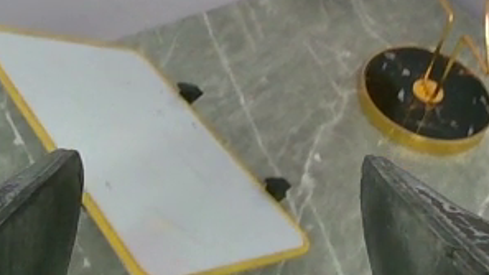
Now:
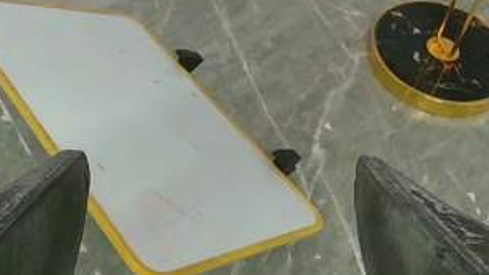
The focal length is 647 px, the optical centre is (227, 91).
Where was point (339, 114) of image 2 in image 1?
[328, 146]
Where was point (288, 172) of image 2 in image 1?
[280, 198]
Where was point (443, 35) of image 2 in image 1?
[429, 78]
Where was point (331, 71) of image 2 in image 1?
[322, 107]
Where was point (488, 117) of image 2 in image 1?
[467, 154]
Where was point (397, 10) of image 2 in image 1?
[389, 53]
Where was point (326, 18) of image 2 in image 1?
[319, 58]
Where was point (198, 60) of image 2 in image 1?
[198, 93]
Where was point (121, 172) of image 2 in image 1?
[126, 190]
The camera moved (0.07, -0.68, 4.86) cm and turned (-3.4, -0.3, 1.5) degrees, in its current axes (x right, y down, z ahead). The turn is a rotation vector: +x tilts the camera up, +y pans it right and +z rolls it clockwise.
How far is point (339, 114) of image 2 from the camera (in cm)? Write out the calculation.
Match in image 1: (328, 146)
Lens distortion: small
With the camera's turn undone = (328, 146) rotated by (3.4, 0.3, -1.5) degrees = (332, 105)
Shift in y = 105 - 114 = -9 px, too small to triangulate
Estimated depth ≈ 64.4 cm
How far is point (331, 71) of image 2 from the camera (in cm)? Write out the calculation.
Match in image 1: (322, 107)
Lens distortion: small
With the camera's turn undone = (322, 107) rotated by (3.4, 0.3, -1.5) degrees = (325, 66)
Shift in x = 325 - 331 = -6 px, too small to triangulate
Estimated depth ≈ 68.0 cm
